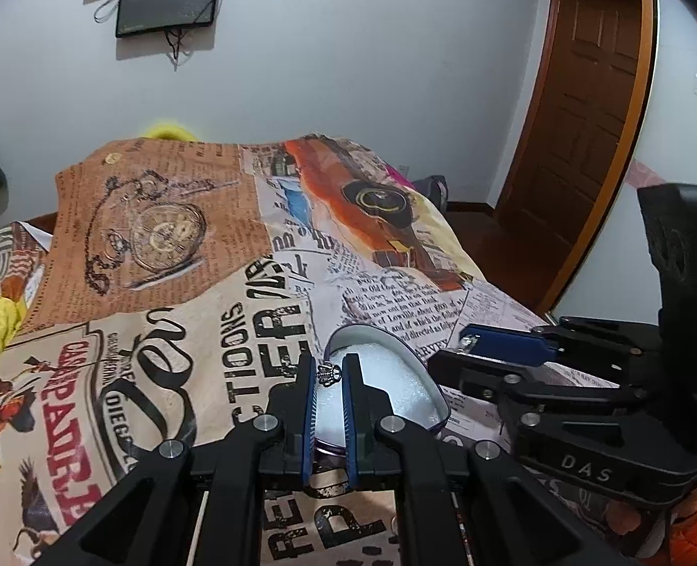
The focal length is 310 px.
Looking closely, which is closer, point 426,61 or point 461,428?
point 461,428

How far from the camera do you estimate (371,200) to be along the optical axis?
627 millimetres

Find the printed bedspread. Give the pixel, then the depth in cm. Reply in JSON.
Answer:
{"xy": [179, 344], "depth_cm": 24.0}

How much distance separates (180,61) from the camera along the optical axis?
838mm

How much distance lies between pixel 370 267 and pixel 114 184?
17.58 inches

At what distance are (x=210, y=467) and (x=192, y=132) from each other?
136.8 centimetres

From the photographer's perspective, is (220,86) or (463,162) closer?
(220,86)

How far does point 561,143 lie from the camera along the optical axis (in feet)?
4.62

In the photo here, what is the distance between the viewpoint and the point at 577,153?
132.5 centimetres

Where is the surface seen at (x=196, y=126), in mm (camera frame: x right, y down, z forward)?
(-630, -664, 1061)

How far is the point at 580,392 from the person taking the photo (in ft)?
0.28

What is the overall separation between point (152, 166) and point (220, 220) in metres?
0.19

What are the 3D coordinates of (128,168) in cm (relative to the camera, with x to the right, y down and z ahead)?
(-38.0, -20.2, 40.8)

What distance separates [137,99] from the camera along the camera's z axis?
85.2 cm

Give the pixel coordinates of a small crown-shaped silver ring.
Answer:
(330, 374)

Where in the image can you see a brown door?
(580, 113)

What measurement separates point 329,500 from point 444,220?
633 millimetres

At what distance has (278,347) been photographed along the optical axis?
228 millimetres

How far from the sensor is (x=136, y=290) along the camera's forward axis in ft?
1.15

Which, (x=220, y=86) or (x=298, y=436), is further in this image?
(x=220, y=86)

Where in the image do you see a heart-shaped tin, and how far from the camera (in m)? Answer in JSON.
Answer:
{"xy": [435, 394], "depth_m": 0.189}
